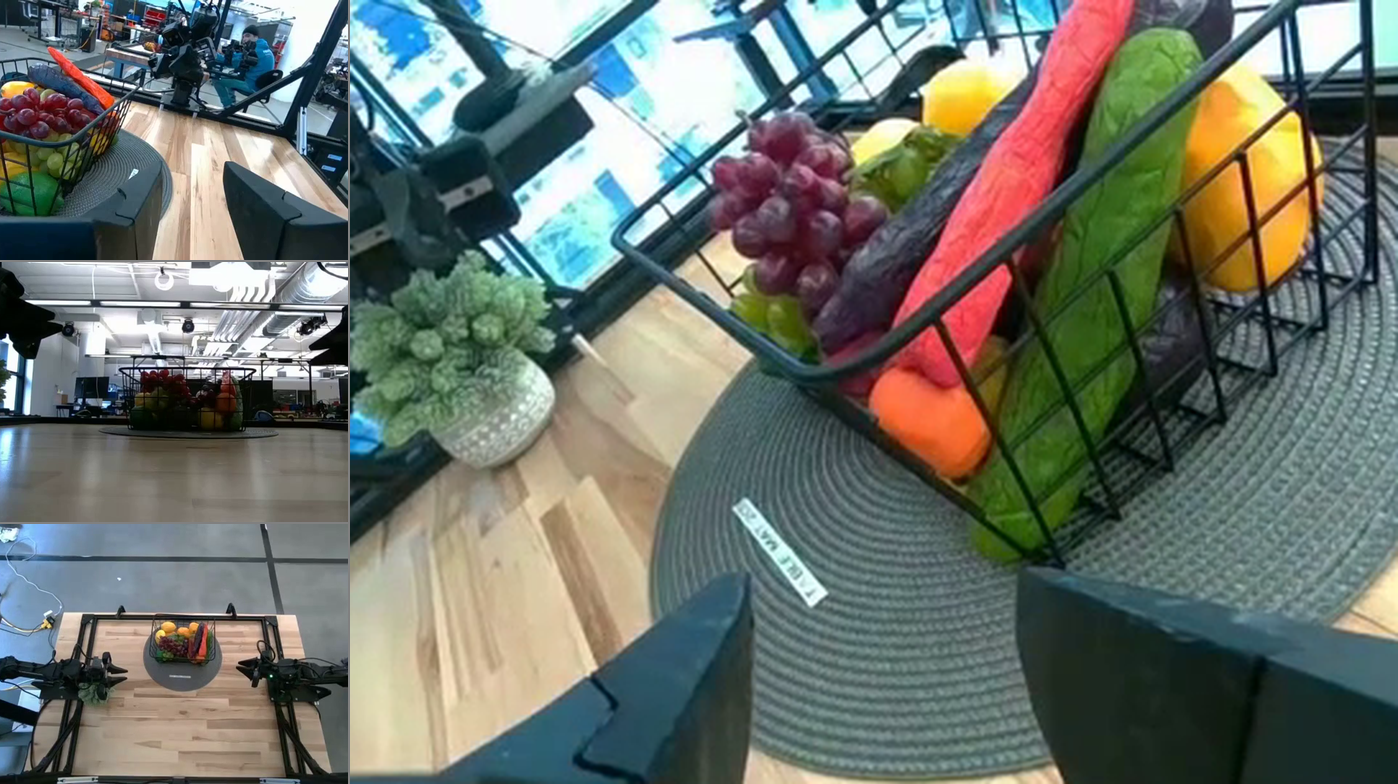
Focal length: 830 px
Please estimate how far the cucumber at [1092, 282] lies ahead of the gripper tips along its pointing axis. [inches]

I'd say 5.5 in.

Is the cucumber at [1092, 282] on the gripper's right or left side?

Hmm, right.

Seen from my wrist camera, is the cucumber at [1092, 282] above or below my line, and how far in inches?

Looks like 0.8 in up.

In the left-right direction, how far is the red pepper at [1003, 177] from the fingers in inches?

Around 1.8 in to the right.

How far ahead, along the approach direction, is the red pepper at [1003, 177] from the gripper fingers in inches?

That'd be 6.4 in.

